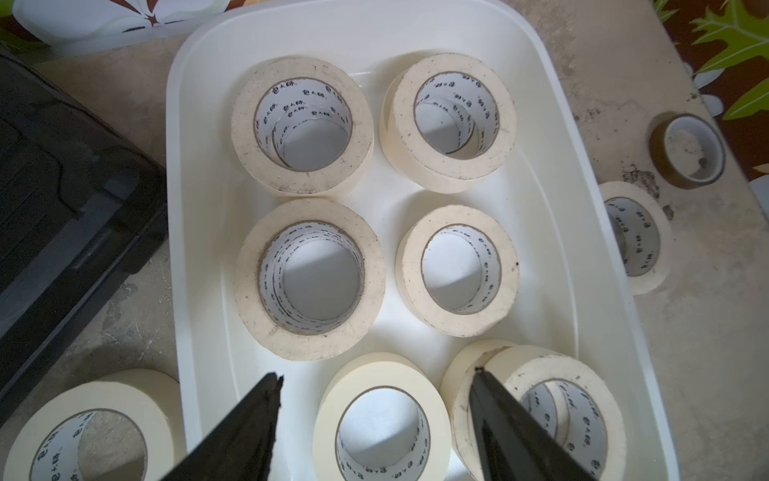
the roll at column 449, row 119 target offset from the gripper tips - Right by 8.2 centimetres / up by 5.9 centimetres / forward by 28.6 centimetres.
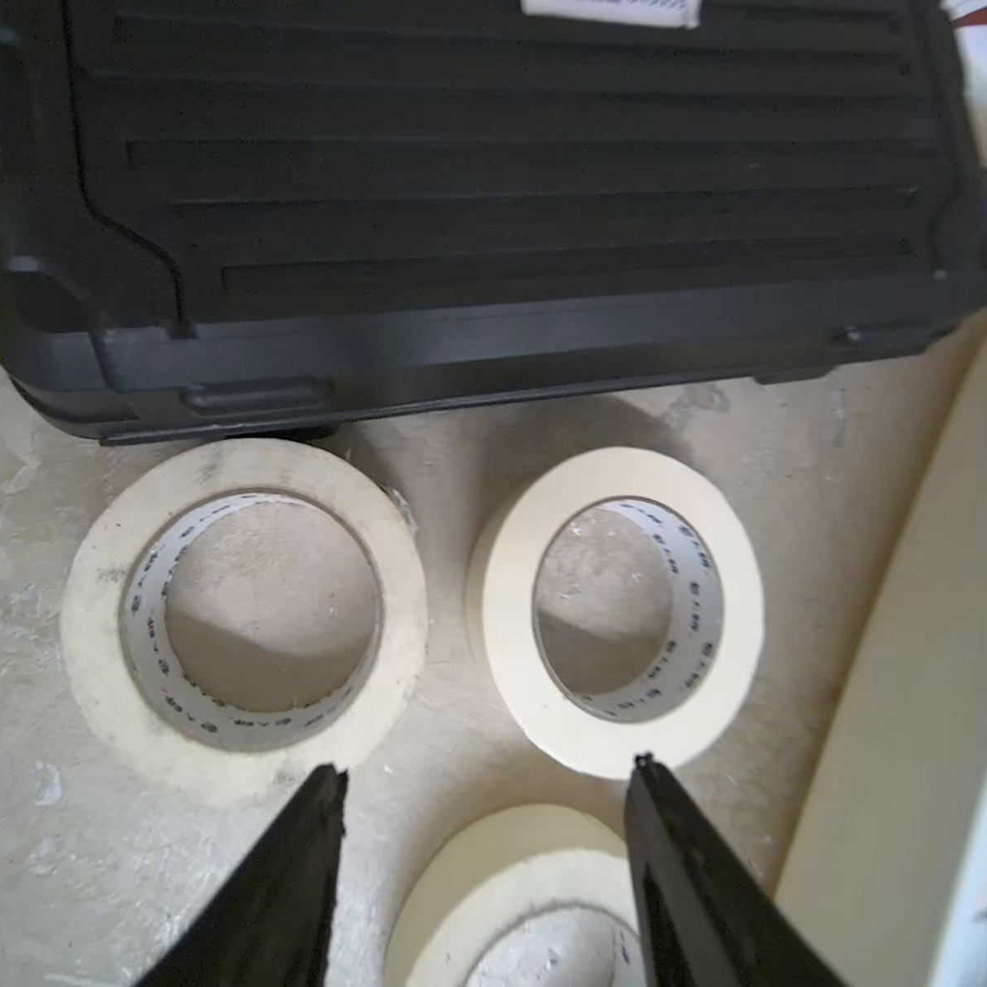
the black case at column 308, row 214 target offset from the gripper tips - Left by 5.5 centimetres / up by 8.1 centimetres / forward by 11.3 centimetres.
